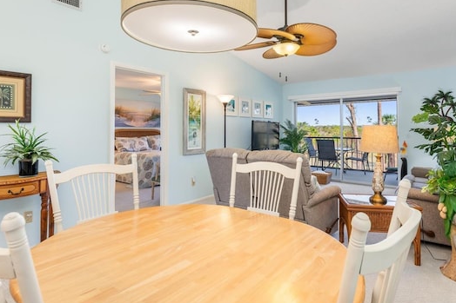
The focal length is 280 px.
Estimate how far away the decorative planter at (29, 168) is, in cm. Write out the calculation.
Edges: (18, 167), (38, 167)
Real size ≈ 18.5 cm
Size in pixels = 38 - 18 = 20 px
Distance from the camera = focal length × real size / size in pixels = 280 × 18.5 / 20 = 259.0 cm
